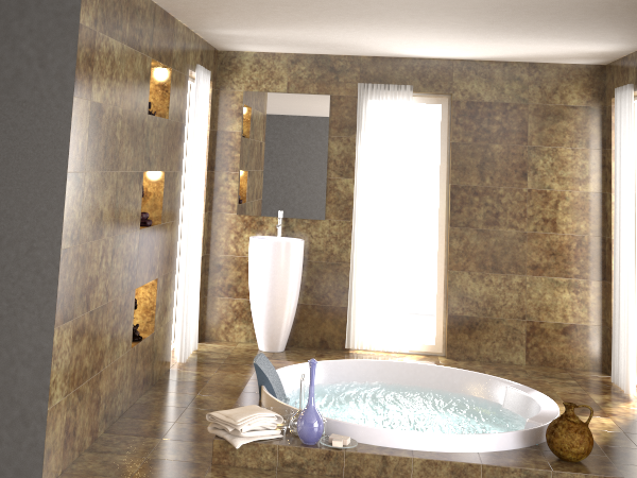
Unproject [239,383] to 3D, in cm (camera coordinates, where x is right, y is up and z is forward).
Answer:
(-56, -97, 672)

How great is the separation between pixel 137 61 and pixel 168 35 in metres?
0.79

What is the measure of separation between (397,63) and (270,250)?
6.40 ft

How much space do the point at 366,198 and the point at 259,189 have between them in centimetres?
93

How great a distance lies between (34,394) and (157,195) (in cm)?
220

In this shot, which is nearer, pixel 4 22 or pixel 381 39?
pixel 4 22

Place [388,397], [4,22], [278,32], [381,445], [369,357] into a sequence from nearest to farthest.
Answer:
1. [4,22]
2. [381,445]
3. [388,397]
4. [278,32]
5. [369,357]

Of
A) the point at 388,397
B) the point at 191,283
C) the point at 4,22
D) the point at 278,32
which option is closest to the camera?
the point at 4,22

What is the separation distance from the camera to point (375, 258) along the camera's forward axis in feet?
26.4

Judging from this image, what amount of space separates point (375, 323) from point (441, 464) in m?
3.17

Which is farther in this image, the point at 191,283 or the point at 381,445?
the point at 191,283

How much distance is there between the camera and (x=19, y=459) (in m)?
4.41

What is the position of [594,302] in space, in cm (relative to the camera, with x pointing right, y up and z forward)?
(225, -48, 799)

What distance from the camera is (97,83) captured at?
4615 mm

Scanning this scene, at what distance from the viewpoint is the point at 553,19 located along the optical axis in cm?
567

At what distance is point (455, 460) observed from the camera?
16.2ft

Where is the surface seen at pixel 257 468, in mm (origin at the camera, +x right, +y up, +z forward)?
(-316, -1121, 4970)

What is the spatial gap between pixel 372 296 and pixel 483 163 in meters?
1.47

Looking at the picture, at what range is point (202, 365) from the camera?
7.19m

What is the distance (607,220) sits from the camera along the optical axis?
25.8ft

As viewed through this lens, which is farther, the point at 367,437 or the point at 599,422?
the point at 599,422

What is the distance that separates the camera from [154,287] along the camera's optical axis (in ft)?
20.9

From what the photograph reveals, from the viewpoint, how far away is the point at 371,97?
7.93 metres
